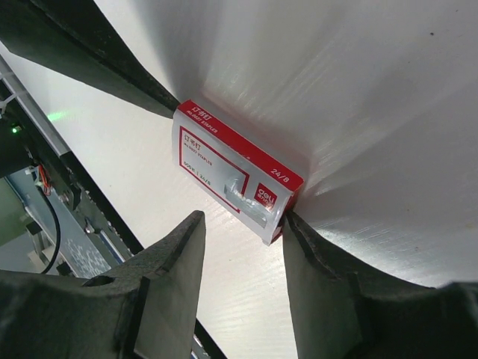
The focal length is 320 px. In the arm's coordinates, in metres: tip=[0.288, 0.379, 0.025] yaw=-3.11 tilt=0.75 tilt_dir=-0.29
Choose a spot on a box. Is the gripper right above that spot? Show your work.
Box: at (238, 173)
Where the gripper would land: (243, 216)
Error right in the picture: about -0.004 m
Error up in the picture: about 0.022 m
Picture right, in the arm's axes = (cos(yaw), sin(yaw)) = (cos(-3.11), sin(-3.11)) = (-1.000, -0.032)
Picture up, in the arm's axes = (-sin(yaw), cos(yaw)) = (0.032, -1.000)
Move = error right * picture right + error up * picture up = -0.004 * (-1.000, -0.032) + 0.022 * (0.032, -1.000) = (0.005, -0.022) m
Target = tip + move = (0.288, 0.379) + (0.005, -0.022) = (0.293, 0.357) m
Distance to move = sqrt(0.005^2 + (-0.022)^2) = 0.023 m
Lined up (within 0.02 m)? 0.023 >= 0.02, so no
